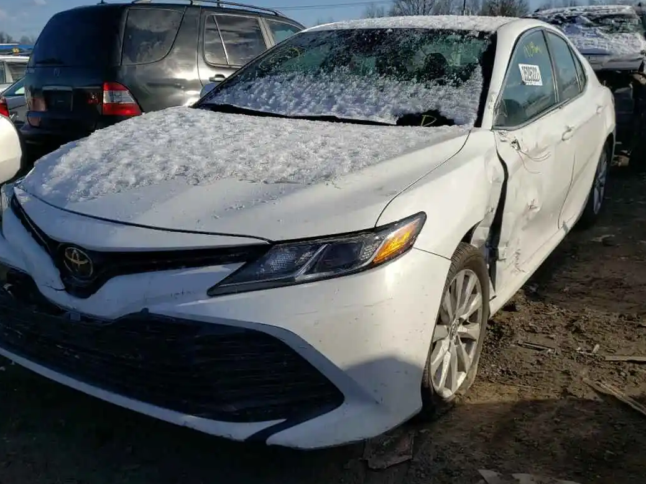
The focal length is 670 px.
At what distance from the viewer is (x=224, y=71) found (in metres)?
6.30

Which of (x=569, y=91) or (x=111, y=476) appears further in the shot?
(x=569, y=91)

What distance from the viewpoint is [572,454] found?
2447 millimetres

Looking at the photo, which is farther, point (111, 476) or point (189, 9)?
point (189, 9)

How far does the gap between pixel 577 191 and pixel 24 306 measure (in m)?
3.32

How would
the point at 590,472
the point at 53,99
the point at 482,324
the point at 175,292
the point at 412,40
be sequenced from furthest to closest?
the point at 53,99 > the point at 412,40 > the point at 482,324 > the point at 590,472 > the point at 175,292

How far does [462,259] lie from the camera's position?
2.48 meters

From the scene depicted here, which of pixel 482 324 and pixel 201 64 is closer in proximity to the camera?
pixel 482 324

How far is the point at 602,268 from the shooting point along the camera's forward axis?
439 centimetres

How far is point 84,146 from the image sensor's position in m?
2.91

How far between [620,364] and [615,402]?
375mm

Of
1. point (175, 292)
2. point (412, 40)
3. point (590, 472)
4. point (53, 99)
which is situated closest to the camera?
point (175, 292)

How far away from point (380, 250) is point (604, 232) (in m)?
3.67

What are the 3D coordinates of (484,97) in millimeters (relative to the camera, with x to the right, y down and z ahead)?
(730, -655, 3052)

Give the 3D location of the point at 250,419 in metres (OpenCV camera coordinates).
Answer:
(-0.23, 0.56, 2.08)

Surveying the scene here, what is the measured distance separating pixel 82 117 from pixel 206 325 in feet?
13.9

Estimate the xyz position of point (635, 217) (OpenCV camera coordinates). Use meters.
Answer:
(2.58, -0.20, 5.61)

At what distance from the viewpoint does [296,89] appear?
11.4 ft

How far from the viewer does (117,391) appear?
86.0 inches

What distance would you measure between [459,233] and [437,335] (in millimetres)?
376

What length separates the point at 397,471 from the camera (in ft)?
7.71

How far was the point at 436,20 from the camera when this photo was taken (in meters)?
3.70

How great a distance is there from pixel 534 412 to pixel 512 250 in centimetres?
75
